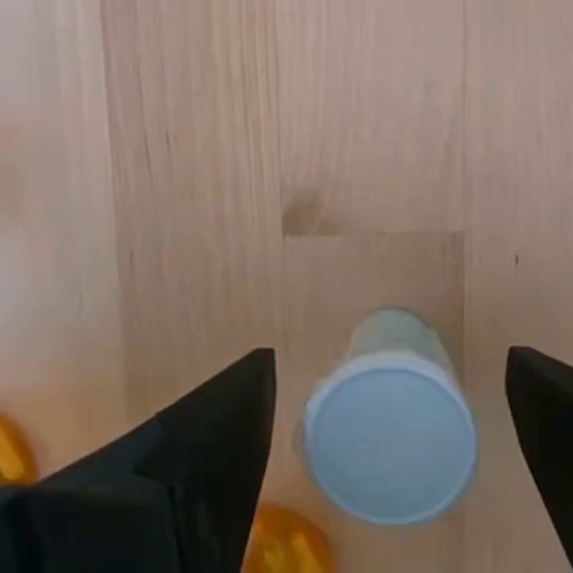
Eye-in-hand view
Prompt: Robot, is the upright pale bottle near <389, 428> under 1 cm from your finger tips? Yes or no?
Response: no

